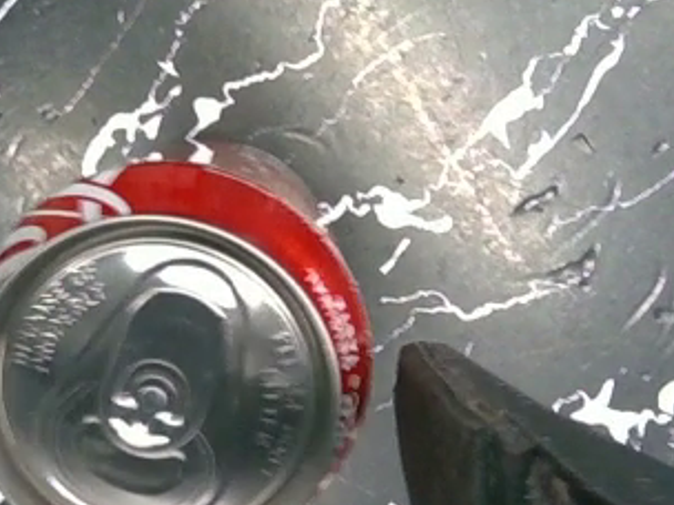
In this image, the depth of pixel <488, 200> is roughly 9 in.
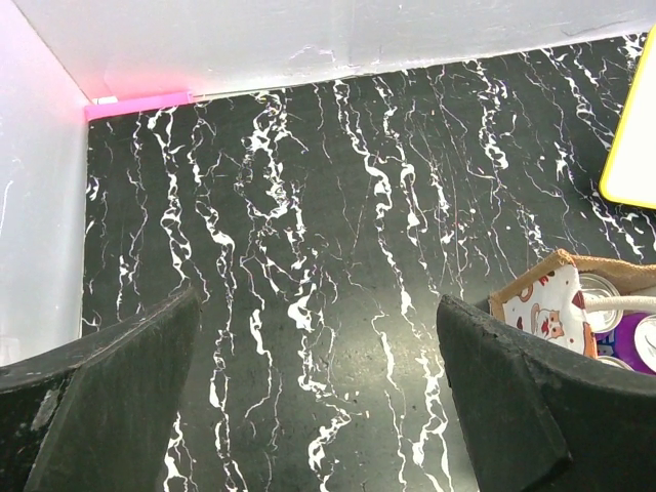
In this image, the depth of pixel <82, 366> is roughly 3 in.
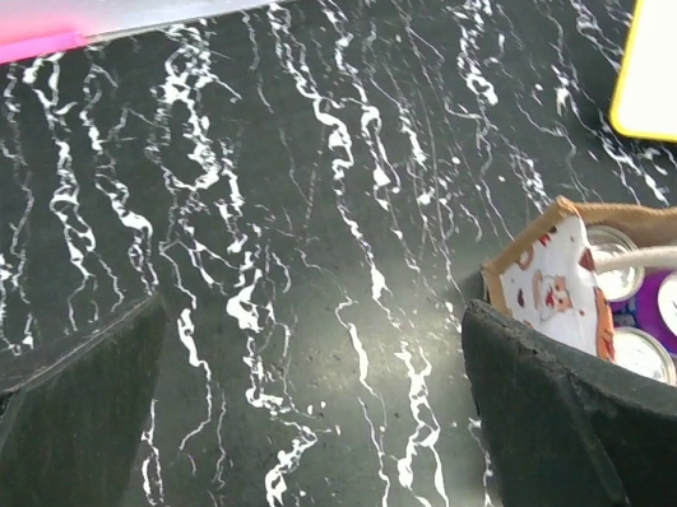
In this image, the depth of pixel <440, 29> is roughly 22 in.
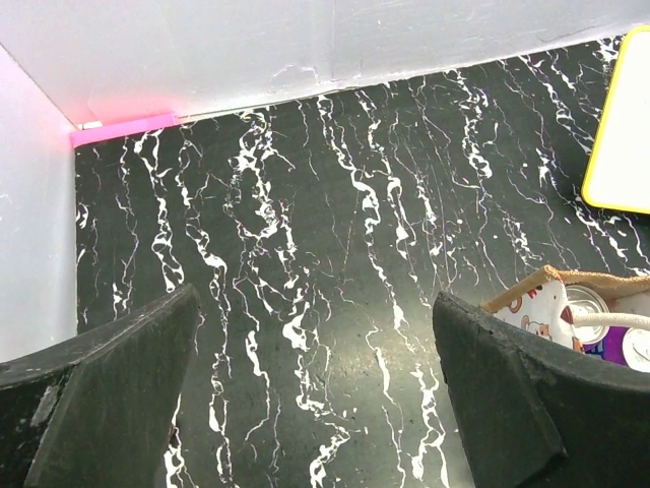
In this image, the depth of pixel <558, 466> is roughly 3 in.
